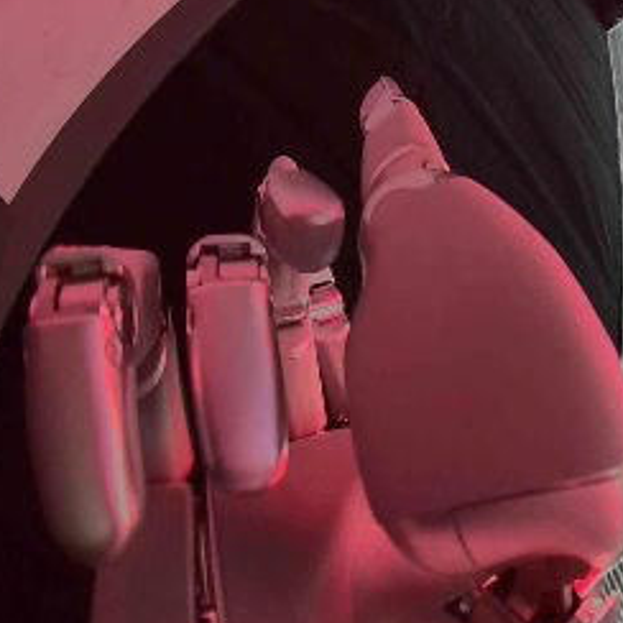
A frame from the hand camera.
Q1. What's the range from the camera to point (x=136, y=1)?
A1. ~0.176 metres.

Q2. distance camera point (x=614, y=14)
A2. ~1.597 metres.

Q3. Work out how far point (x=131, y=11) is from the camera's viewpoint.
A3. ~0.179 metres.

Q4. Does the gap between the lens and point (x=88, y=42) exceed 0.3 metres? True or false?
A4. False.

